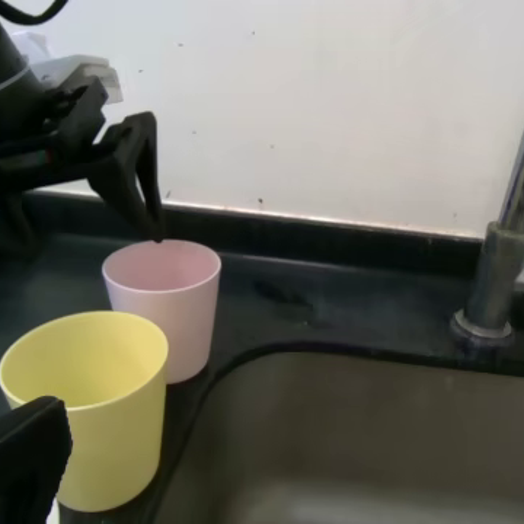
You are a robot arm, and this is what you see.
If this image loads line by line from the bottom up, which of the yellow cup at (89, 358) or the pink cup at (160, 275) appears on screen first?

the yellow cup

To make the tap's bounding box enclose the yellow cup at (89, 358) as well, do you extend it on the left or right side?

left

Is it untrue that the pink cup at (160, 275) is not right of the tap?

no

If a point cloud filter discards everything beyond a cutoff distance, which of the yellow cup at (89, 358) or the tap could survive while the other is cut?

the yellow cup

